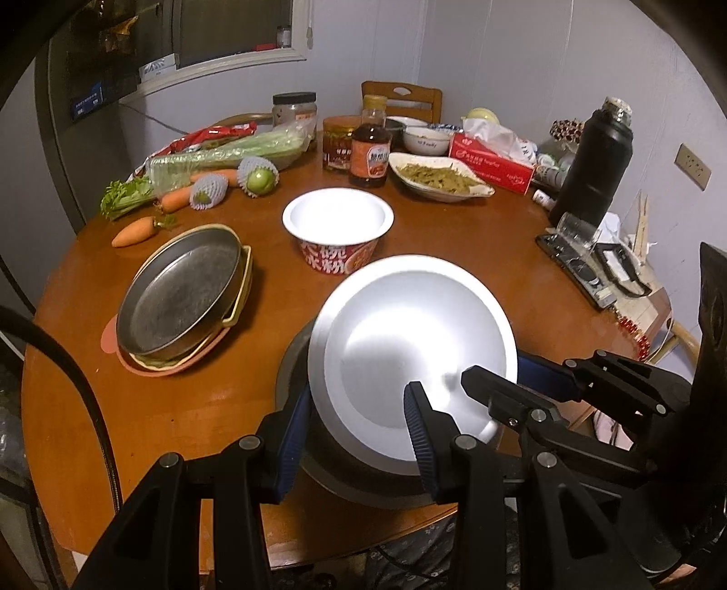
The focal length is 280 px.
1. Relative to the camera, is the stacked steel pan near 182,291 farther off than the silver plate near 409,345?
Yes
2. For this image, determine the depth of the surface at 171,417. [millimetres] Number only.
173
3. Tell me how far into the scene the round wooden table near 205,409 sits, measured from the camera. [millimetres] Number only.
183
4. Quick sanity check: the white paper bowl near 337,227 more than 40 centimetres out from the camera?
No
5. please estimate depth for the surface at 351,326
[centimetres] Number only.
14.7
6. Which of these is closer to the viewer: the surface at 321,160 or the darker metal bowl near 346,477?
darker metal bowl near 346,477
